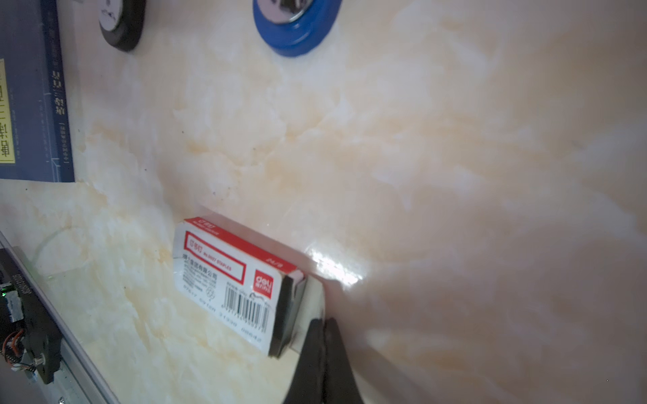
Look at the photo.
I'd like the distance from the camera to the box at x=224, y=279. 10.5cm
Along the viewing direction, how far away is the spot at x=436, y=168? 7.4cm
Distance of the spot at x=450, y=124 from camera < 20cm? yes
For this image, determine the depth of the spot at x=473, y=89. 6.8cm
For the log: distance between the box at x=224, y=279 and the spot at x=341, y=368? 6.5cm
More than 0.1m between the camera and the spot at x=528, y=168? no
